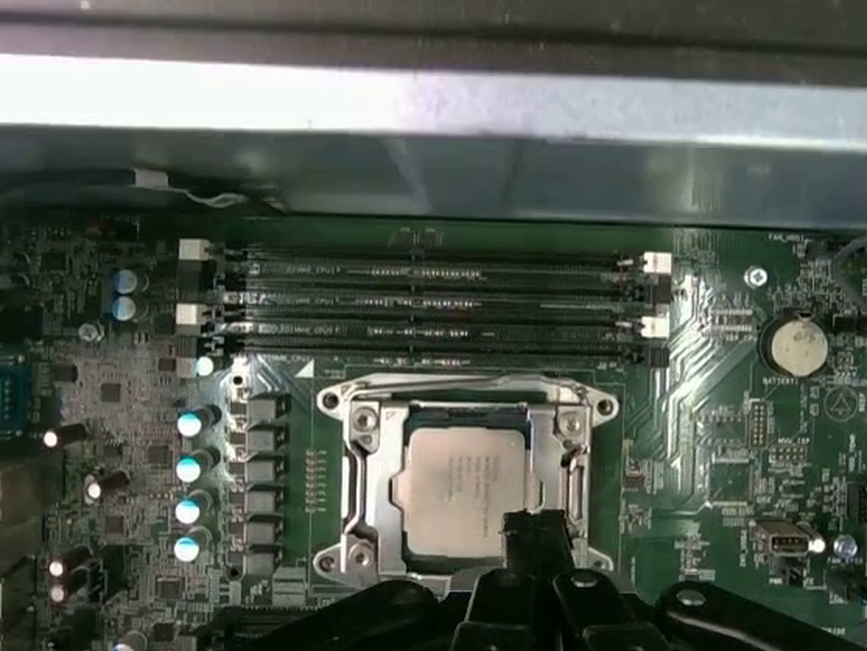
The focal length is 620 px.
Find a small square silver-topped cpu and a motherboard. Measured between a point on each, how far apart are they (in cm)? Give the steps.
Small square silver-topped cpu: at (461, 478), depth ≈ 20.4 cm
Motherboard: at (268, 416), depth ≈ 20.4 cm
Gap across the image ≈ 6.7 cm
Depth gap = 20.4 - 20.4 = 0.0 cm
Total distance = √(gap across the image² + depth gap²) = √(6.7² + 0.0²) = 6.7 cm
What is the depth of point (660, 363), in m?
0.21
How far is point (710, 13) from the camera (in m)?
0.06
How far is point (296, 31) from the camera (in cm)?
6.2
